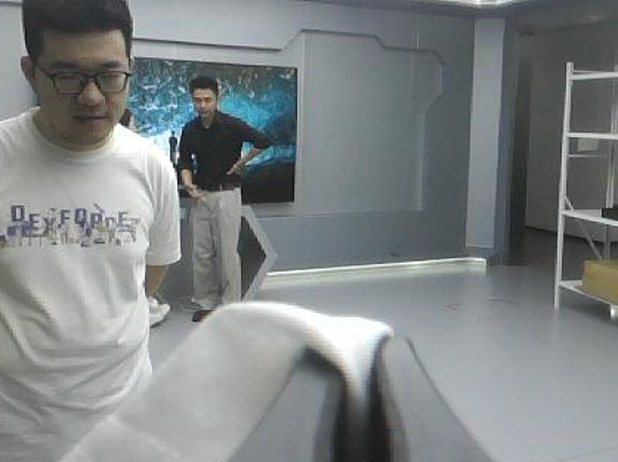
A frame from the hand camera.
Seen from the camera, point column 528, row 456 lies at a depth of 315 cm.
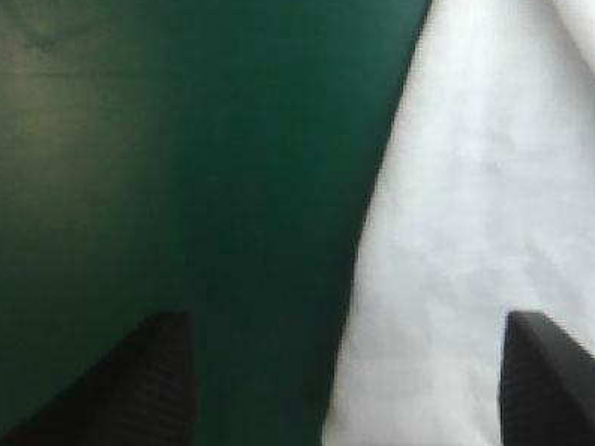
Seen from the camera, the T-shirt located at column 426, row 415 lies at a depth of 16 cm.
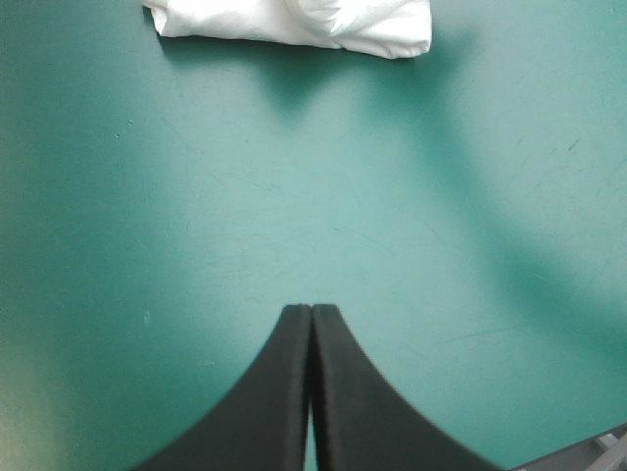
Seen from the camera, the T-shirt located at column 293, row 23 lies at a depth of 38 cm.
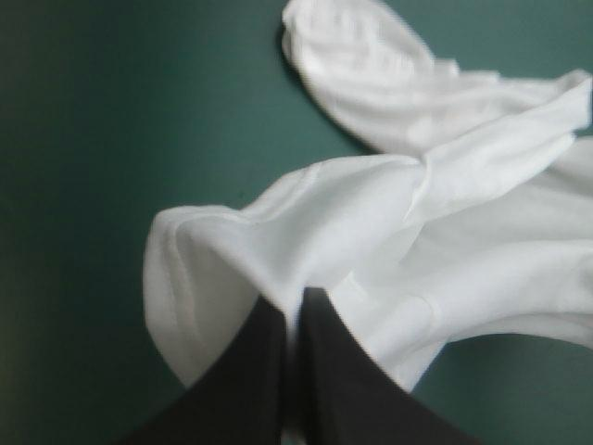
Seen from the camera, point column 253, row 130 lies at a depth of 38 cm.
